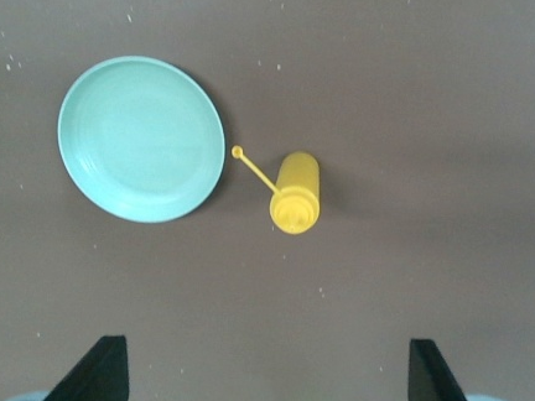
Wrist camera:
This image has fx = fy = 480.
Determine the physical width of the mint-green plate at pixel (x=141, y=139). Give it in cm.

19.7 cm.

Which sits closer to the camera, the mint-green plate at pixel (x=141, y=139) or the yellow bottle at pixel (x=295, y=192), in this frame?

The yellow bottle.

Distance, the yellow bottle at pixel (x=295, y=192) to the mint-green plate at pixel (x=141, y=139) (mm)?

240 mm.

